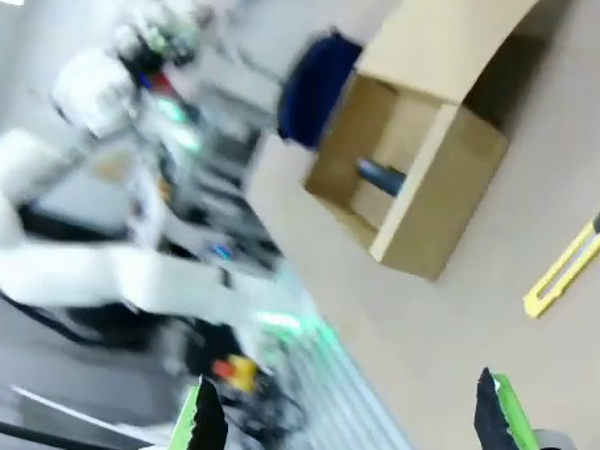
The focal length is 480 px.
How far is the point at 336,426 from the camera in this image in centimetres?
83.1

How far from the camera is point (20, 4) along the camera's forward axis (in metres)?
4.002

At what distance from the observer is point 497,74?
0.523 meters

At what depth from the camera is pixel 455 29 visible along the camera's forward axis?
0.496 meters

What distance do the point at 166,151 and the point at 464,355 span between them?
233.5 centimetres

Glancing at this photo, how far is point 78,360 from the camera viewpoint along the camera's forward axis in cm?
362.4

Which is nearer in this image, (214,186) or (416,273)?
(416,273)

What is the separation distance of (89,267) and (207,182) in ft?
5.048

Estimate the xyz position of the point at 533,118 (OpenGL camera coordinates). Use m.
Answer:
(0.245, 0.116, -0.459)

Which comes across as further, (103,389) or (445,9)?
(103,389)

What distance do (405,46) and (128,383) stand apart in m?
3.941

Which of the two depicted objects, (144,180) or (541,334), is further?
(144,180)

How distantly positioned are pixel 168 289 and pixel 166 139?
1.763m

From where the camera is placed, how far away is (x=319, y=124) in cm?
83.1

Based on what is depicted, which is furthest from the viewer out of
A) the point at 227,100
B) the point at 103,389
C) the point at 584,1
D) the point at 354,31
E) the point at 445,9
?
the point at 103,389

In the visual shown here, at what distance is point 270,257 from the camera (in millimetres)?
2745

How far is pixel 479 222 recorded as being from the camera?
494mm

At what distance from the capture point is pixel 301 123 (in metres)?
0.822

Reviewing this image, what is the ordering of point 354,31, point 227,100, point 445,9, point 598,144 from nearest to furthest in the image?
point 598,144 → point 445,9 → point 354,31 → point 227,100

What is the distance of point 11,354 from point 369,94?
146.50 inches

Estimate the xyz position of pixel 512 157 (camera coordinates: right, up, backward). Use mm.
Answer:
(224, 74, -474)

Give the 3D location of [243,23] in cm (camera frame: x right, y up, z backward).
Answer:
(-66.8, 227.4, -509.0)

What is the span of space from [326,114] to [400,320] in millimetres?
412
